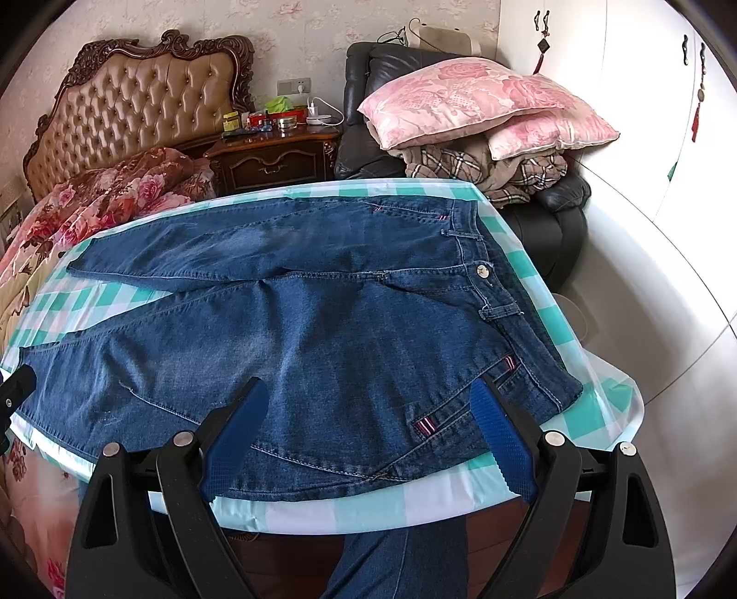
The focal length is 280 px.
<question>Is point 304,260 farther from the camera than point 149,415?</question>
<answer>Yes</answer>
<question>Straight-line distance, point 425,490 to point 149,415, in inches? A rough figure will do. Digits only.</question>
<answer>11</answer>
<question>Say the depth of point 466,387. I need it in inches. A rough figure will do. Digits only.</question>
<answer>9</answer>
<question>Quick one: how much further out is point 470,74 than point 425,490, in inches? A rough figure will do. Digits only.</question>
<answer>16</answer>
